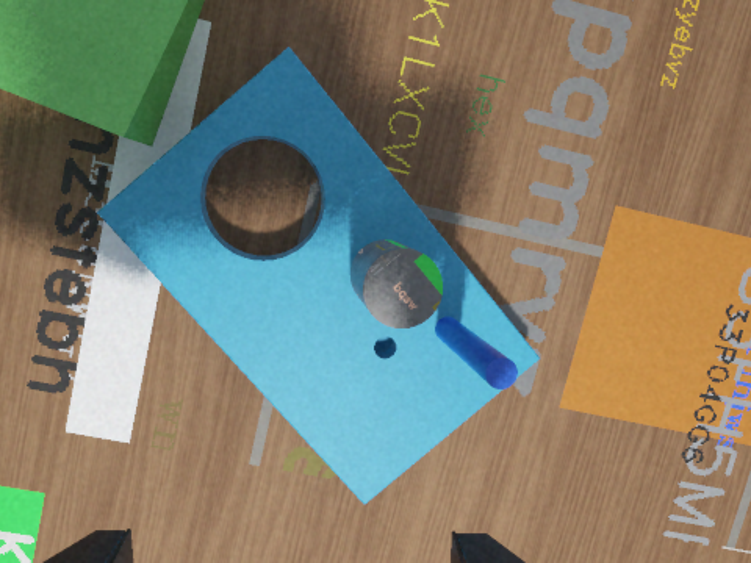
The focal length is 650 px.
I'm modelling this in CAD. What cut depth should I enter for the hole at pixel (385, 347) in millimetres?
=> About 9 mm
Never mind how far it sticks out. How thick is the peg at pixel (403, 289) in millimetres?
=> About 23 mm
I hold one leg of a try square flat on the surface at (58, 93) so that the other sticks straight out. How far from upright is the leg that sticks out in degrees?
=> About 23 deg
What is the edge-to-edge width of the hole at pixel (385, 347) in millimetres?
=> About 8 mm
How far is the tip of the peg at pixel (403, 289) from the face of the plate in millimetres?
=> About 31 mm
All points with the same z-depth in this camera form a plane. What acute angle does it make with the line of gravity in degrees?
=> About 78 deg
